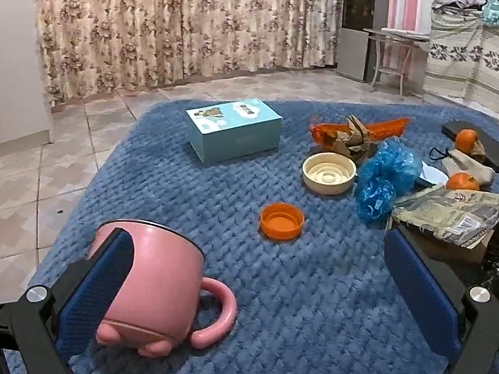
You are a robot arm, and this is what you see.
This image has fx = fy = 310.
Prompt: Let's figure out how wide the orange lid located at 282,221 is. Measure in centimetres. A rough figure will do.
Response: 4 cm

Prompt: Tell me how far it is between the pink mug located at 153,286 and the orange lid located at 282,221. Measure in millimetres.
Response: 162 mm

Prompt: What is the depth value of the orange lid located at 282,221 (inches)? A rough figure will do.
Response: 11 in

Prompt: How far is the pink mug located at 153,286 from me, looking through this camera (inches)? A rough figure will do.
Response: 6 in

